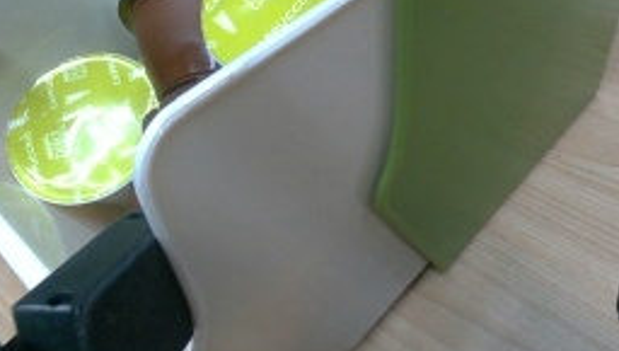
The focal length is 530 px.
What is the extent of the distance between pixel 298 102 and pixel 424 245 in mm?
88

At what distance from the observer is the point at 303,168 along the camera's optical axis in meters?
0.09

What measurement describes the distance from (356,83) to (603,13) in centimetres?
14.1

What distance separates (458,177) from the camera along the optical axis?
147 millimetres

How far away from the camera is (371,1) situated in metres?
0.08

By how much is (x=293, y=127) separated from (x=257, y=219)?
0.053 ft

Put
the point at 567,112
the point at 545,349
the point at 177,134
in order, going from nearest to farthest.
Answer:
the point at 177,134 < the point at 545,349 < the point at 567,112

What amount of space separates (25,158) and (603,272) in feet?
0.62

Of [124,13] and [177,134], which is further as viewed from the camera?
[124,13]

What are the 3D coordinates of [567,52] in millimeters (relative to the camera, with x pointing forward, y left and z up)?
(168, -85, 41)

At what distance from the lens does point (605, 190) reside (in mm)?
190

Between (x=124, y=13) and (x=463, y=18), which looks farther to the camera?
(x=124, y=13)

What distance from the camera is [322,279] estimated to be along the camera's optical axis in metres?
0.12

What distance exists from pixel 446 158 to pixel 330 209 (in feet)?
0.17

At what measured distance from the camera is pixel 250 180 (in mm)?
79

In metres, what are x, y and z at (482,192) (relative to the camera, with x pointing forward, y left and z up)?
(0.169, -0.057, -0.006)

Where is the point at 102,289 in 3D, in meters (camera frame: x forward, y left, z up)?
(0.065, 0.025, -0.014)

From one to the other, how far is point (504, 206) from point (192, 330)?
0.465 feet

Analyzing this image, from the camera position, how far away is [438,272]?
179 millimetres

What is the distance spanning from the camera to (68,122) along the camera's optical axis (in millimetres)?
171

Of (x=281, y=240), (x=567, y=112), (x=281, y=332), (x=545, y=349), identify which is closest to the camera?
(x=281, y=240)

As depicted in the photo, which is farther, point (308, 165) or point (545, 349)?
point (545, 349)

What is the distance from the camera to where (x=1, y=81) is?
17.7 centimetres
